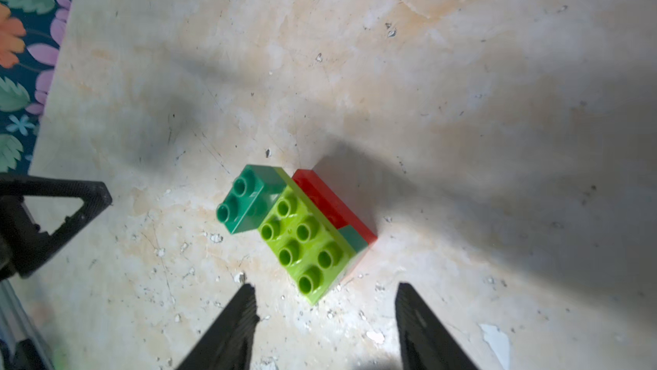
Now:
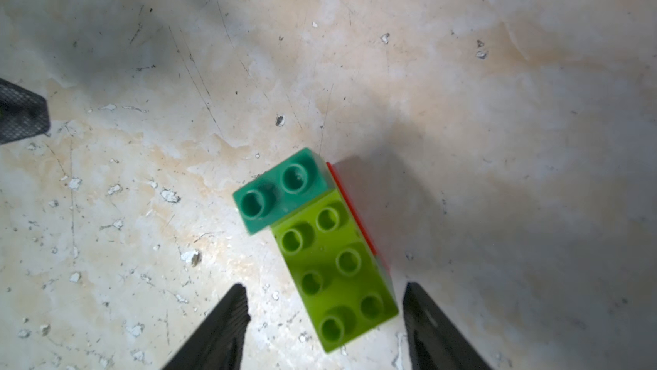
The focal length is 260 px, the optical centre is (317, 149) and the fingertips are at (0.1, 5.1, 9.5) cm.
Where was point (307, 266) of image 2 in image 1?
[281, 246]
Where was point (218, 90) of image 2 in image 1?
[224, 150]
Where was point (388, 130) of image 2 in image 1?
[342, 125]
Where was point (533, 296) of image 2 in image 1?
[504, 215]
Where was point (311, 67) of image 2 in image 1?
[277, 104]
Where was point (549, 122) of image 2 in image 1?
[465, 58]
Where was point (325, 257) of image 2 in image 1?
[289, 235]
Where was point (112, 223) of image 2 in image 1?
[188, 272]
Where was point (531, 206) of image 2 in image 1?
[474, 135]
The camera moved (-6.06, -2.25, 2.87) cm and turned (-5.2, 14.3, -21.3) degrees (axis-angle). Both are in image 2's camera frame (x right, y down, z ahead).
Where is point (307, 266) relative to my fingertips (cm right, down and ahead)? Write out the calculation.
Same point in image 1: (281, 246)
Lens distortion: small
Corrected for the turn = (281, 246) rotated by (5.2, -14.3, 21.3) degrees = (183, 194)
Shift in x = 183 - 307 = -124 px
Pixels from centre = 183 - 317 = -134 px
Depth = (focal length * move right - pixels from centre * move ahead) / shift = (260 * (-6.06) - (-134) * 2.87) / (-124) = (-1575.6 - (-384.58)) / (-124) = -1191.02 / (-124) = 9.6 cm
Right of the camera ~ -0.4 cm
Down from the camera ~ 4.1 cm
From the fingertips = (right, down, depth) - fingertips = (-0.4, 4.1, 9.6) - (0.1, 5.1, 9.5) = (-0.5, -1.0, 0.1) cm
Between the fingers? maybe
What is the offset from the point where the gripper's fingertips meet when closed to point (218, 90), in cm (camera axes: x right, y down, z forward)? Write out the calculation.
Same point in image 1: (224, 150)
Lens distortion: small
Corrected for the turn = (224, 150) rotated by (5.2, -14.3, 21.3) degrees = (154, 73)
Shift in x = 154 - 218 = -64 px
Pixels from centre = 154 - 317 = -163 px
Depth = (focal length * move right - pixels from centre * move ahead) / shift = (260 * (-6.06) - (-163) * 2.87) / (-64) = (-1575.6 - (-467.81)) / (-64) = -1107.79 / (-64) = 17.3 cm
Right of the camera ~ -6.7 cm
Down from the camera ~ -3.7 cm
From the fingertips = (right, down, depth) - fingertips = (-6.7, -3.7, 17.3) - (0.1, 5.1, 9.5) = (-6.8, -8.8, 7.8) cm
Between the fingers? no
